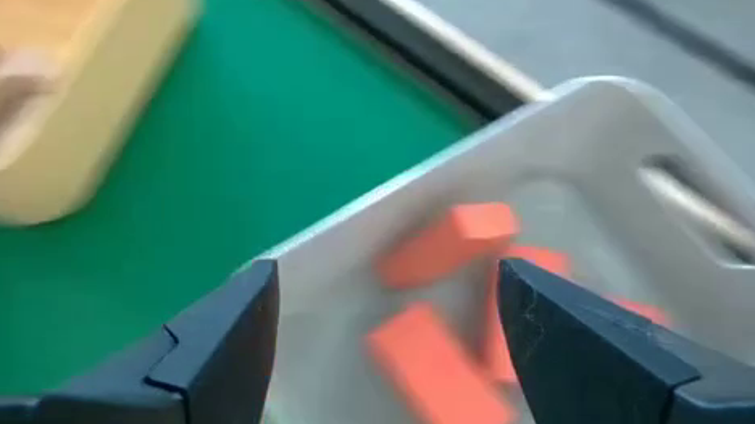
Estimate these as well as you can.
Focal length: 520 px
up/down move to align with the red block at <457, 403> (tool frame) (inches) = down: 4
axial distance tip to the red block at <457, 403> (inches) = 3
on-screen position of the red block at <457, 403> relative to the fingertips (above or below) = below
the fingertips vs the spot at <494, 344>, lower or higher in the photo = higher
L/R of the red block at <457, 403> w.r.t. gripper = right
